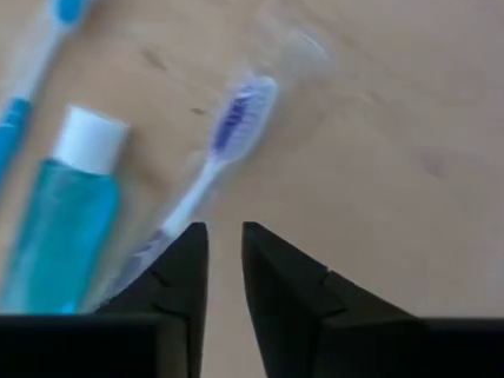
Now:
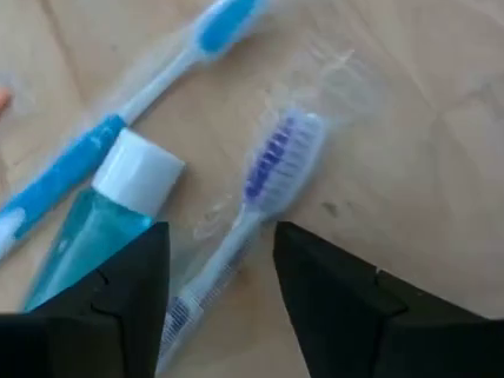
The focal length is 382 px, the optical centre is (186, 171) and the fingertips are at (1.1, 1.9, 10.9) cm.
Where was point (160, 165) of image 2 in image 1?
[109, 131]
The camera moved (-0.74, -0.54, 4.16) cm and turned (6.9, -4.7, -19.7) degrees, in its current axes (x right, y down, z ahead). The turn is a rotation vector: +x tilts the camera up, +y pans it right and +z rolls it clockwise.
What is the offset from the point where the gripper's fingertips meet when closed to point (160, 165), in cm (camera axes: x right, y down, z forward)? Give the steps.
In image 1: (109, 131)
Lens distortion: small
Without the rotation = (109, 131) rotated by (-6.9, 4.7, 19.7) degrees = (151, 159)
Shift in x = 151 - 160 = -9 px, too small to triangulate
Estimated depth ≈ 10.7 cm
Right of the camera = (x - centre x) * depth / focal length = (160 - 186) * 10.7 / 382 = -0.7 cm
Down from the camera = (y - centre y) * depth / focal length = (165 - 171) * 10.7 / 382 = -0.2 cm
From the fingertips = (right, down, depth) - fingertips = (-0.7, -0.2, 10.7) - (1.1, 1.9, 10.9) = (-1.8, -2.1, -0.2) cm
Would closing now pinch that exact spot? no
